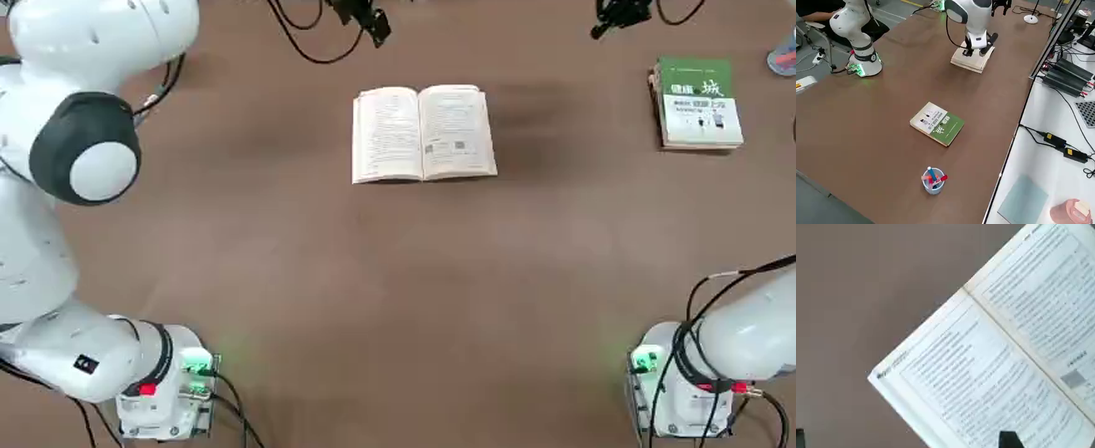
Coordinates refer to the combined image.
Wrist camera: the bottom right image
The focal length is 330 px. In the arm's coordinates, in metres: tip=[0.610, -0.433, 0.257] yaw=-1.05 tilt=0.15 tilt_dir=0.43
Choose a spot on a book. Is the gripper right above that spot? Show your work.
Book: pixel (1031, 340)
Spot straight below the gripper: (914, 376)
Error right in the picture ~ 0.139 m
Error up in the picture ~ 0.040 m
Picture right, in the arm's axes = (cos(yaw), sin(yaw)) = (cos(-1.05), sin(-1.05)) = (0.498, -0.867)
Picture up, in the arm's axes = (-sin(yaw), cos(yaw)) = (0.867, 0.498)
Move = error right * picture right + error up * picture up = 0.139 * (0.498, -0.867) + 0.040 * (0.867, 0.498) = (0.104, -0.101) m
Target = tip + move = (0.610, -0.433) + (0.104, -0.101) = (0.714, -0.534) m
Distance to move = sqrt(0.104**2 + (-0.101)**2) = 0.145 m
Lined up (within 0.02 m)? 0.145 >= 0.02, so no
